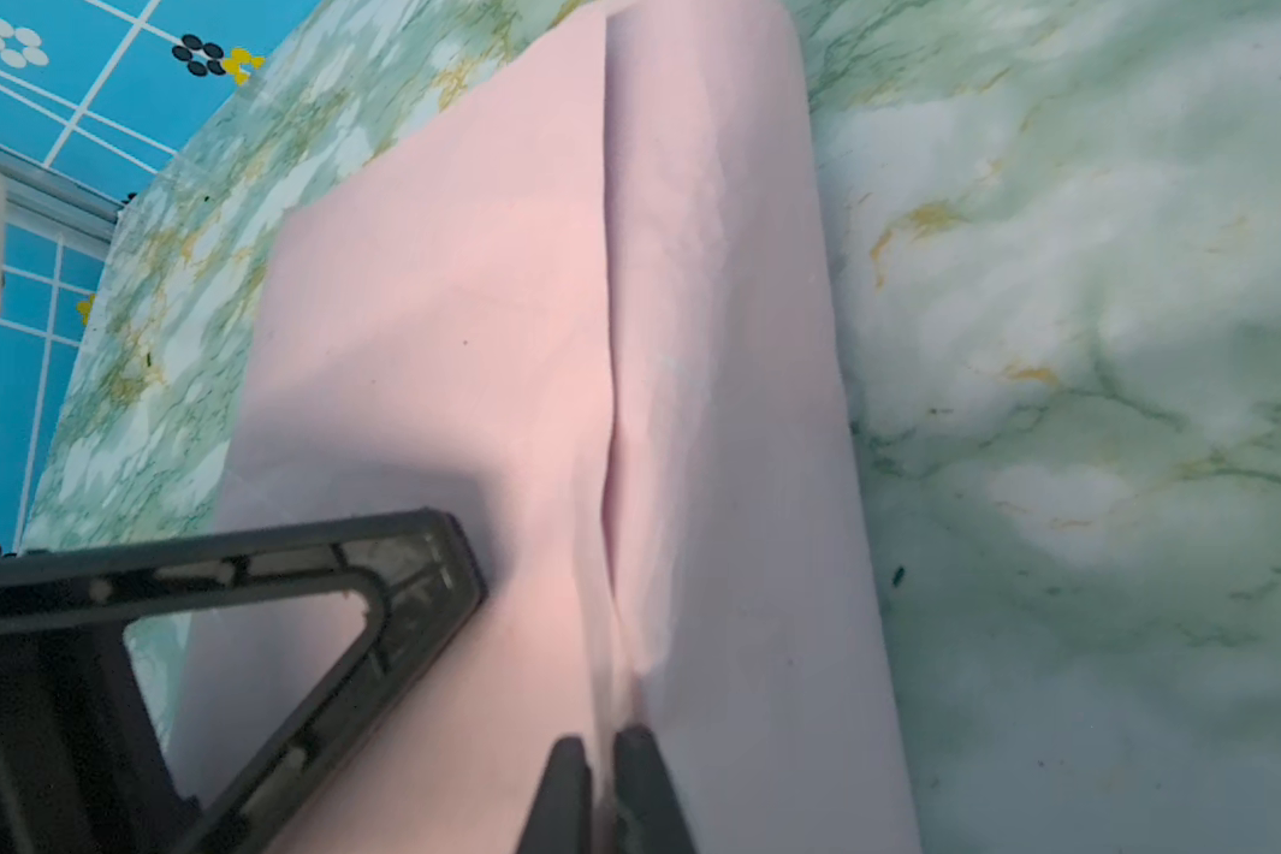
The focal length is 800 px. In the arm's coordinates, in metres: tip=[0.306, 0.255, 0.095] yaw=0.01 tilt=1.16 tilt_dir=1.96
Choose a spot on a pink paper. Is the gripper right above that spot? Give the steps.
Pink paper: pixel (547, 314)
Going straight down, the gripper lands at: (669, 781)
Gap right in the image ≈ -0.009 m
Gap up in the image ≈ 0.064 m
Image right, in the arm's axes = (cos(yaw), sin(yaw)) = (cos(0.01), sin(0.01)) = (1.000, 0.010)
Image up, in the arm's axes = (-sin(yaw), cos(yaw)) = (-0.010, 1.000)
Move = gap right * image right + gap up * image up = -0.009 * (1.000, 0.010) + 0.064 * (-0.010, 1.000) = (-0.010, 0.064) m
Target = tip + move = (0.306, 0.255) + (-0.010, 0.064) = (0.296, 0.319) m
Length of the move = sqrt((-0.010)^2 + 0.064^2) = 0.065 m
Lined up (within 0.02 m)? 0.065 >= 0.02, so no
